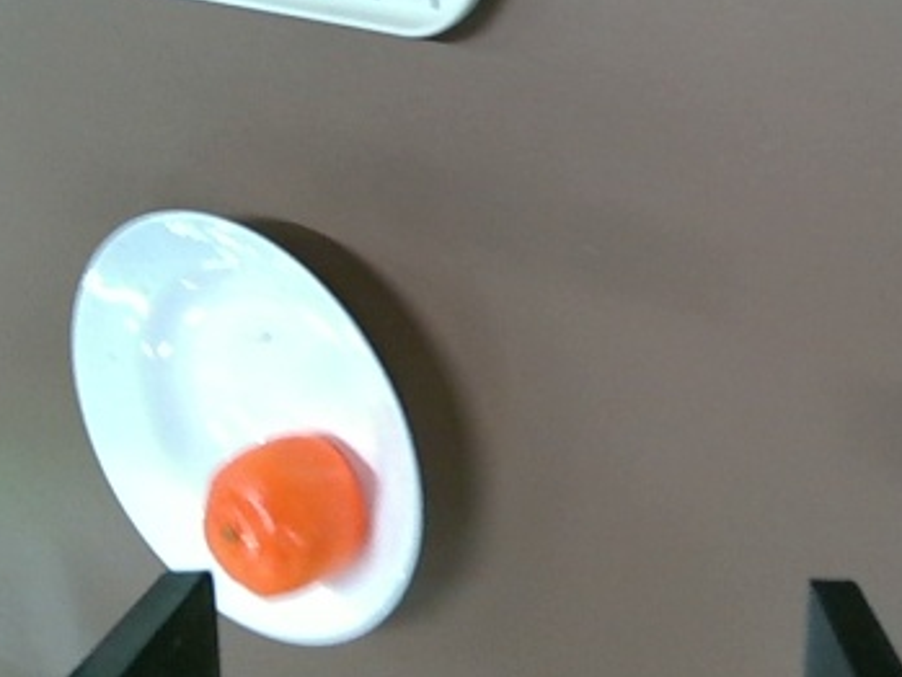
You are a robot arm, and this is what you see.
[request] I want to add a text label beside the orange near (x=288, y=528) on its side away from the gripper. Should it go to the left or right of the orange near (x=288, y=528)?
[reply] left
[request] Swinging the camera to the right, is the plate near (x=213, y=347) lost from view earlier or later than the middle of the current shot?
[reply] earlier
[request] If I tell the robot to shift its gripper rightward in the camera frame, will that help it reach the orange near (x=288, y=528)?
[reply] no
